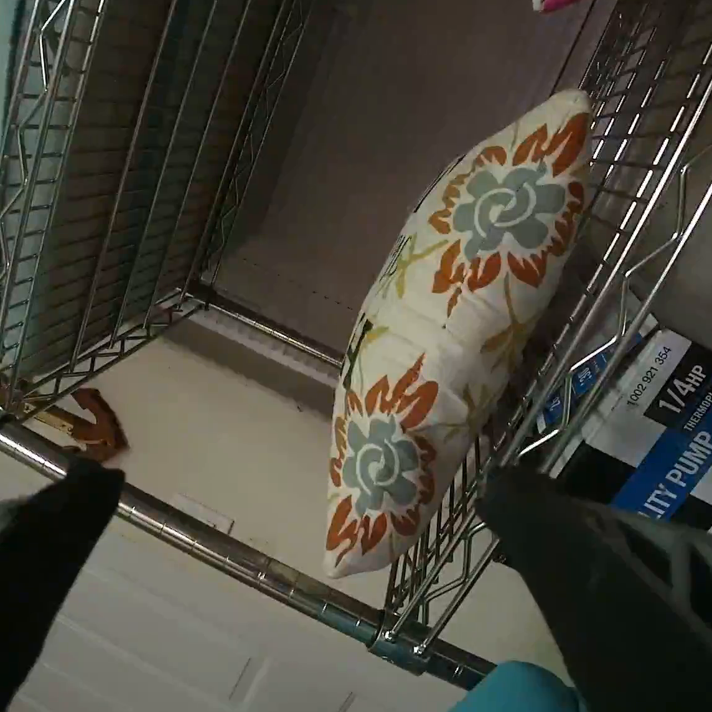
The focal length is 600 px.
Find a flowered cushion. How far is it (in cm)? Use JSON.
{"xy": [454, 305], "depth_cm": 35.9}
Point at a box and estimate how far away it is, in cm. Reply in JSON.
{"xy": [697, 442], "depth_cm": 35.7}
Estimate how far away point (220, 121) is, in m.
0.669
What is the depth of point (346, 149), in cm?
89.2
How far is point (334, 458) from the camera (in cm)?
40.2
